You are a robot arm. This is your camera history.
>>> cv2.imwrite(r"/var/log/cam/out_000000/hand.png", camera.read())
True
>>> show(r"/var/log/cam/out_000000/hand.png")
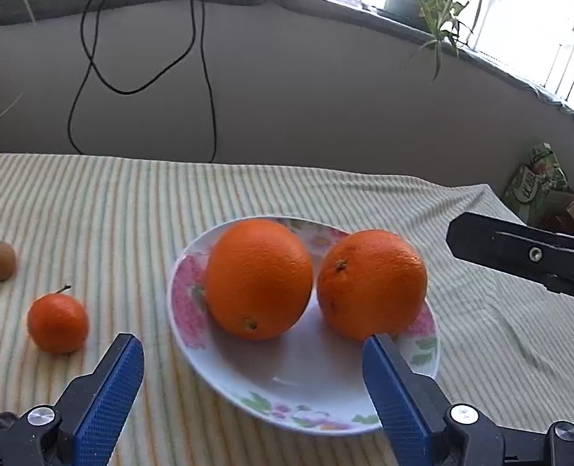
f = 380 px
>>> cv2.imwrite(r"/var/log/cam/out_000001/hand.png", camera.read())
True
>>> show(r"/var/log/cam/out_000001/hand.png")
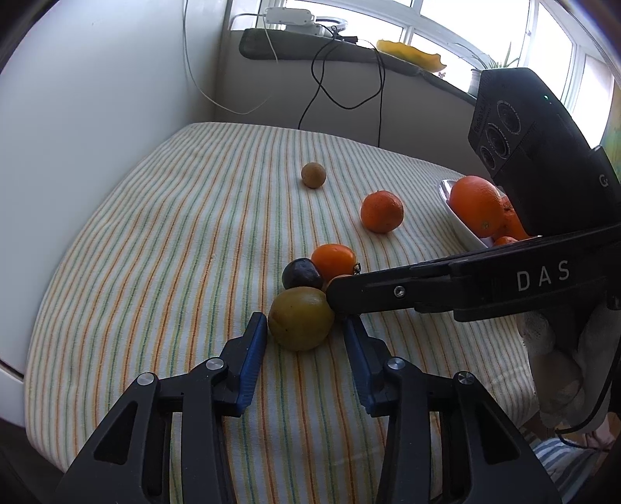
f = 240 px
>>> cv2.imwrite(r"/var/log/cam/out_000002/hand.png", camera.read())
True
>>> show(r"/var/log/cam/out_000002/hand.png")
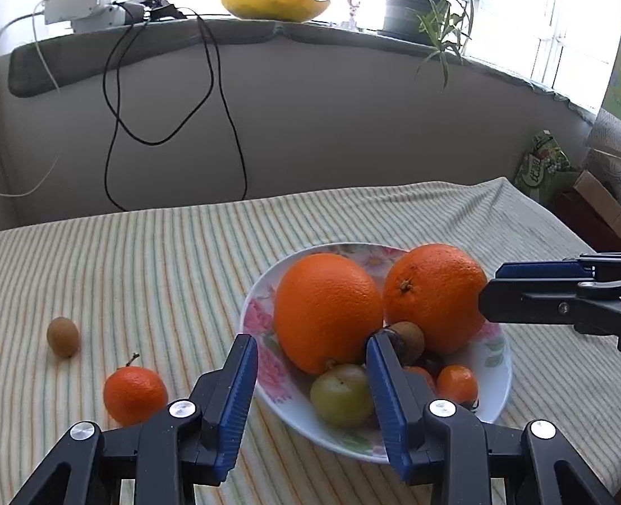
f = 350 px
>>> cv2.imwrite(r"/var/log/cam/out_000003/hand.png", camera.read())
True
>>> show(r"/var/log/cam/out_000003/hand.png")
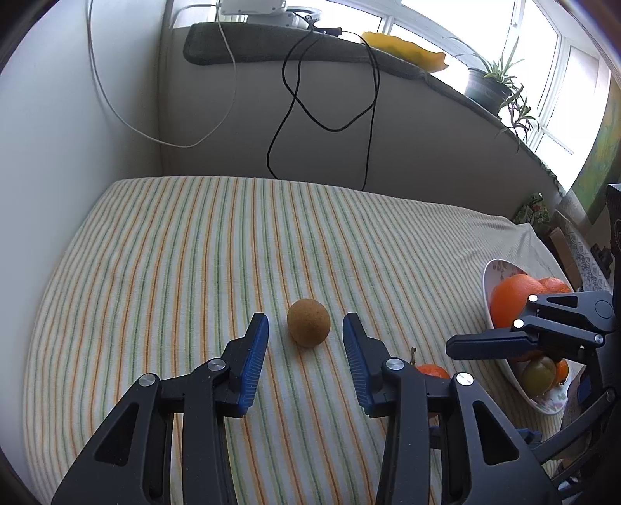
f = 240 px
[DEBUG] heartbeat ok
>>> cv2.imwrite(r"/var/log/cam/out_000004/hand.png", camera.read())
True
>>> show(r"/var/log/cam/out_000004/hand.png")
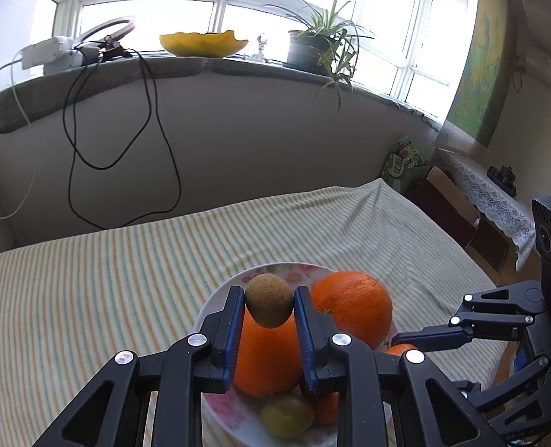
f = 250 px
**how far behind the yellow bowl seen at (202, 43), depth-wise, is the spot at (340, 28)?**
10.6 centimetres.

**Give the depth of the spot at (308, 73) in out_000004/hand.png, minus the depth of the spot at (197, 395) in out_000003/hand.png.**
41.4 centimetres.

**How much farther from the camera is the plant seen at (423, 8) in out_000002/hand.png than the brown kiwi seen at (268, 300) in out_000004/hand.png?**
36.1 centimetres.

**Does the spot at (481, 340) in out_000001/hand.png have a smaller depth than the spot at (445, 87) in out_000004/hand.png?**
Yes.

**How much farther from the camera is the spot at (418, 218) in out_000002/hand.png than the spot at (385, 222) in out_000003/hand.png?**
14.4 centimetres.

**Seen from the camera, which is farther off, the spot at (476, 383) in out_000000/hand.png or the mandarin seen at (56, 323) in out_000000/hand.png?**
The spot at (476, 383) in out_000000/hand.png.

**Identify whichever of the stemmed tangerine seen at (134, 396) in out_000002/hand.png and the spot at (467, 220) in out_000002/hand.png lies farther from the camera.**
The spot at (467, 220) in out_000002/hand.png.

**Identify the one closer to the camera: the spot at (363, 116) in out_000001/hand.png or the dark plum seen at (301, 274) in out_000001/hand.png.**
The dark plum seen at (301, 274) in out_000001/hand.png.

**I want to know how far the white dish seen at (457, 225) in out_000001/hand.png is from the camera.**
18.7 centimetres.

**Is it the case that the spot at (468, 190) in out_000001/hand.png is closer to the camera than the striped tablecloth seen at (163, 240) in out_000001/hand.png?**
No.

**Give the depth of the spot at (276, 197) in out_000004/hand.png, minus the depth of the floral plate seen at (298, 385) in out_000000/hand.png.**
15.9 centimetres.

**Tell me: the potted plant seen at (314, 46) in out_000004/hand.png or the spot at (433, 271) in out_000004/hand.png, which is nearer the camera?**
The spot at (433, 271) in out_000004/hand.png.

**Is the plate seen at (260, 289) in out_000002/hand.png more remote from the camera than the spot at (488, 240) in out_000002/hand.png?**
No.

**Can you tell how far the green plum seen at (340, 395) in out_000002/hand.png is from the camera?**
15.1 centimetres.

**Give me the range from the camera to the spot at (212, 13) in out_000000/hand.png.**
45.7 centimetres.

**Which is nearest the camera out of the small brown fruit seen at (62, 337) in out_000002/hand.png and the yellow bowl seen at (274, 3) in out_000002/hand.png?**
The small brown fruit.

